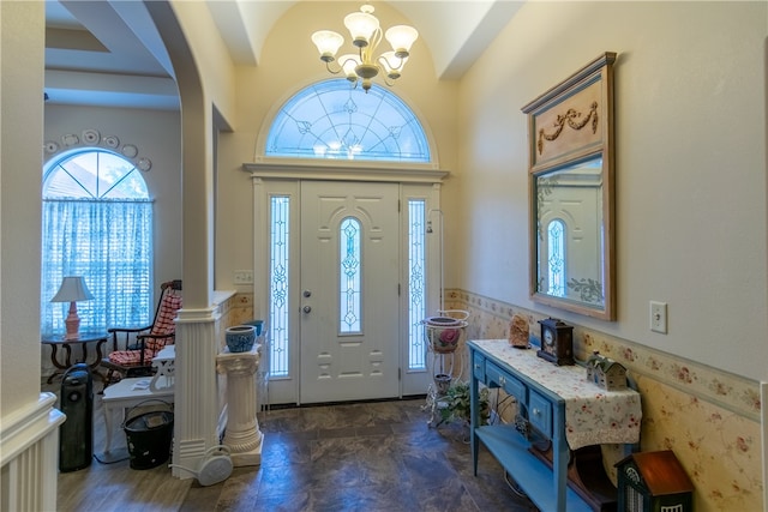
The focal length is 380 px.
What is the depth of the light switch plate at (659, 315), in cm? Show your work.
Endpoints: (659, 301), (659, 333)
Real size ≈ 12.9 cm
Size in the image = 333 - 301 = 32 px
Depth = focal length * real size / size in the image = 380 * 12.9 / 32 = 153.2 cm
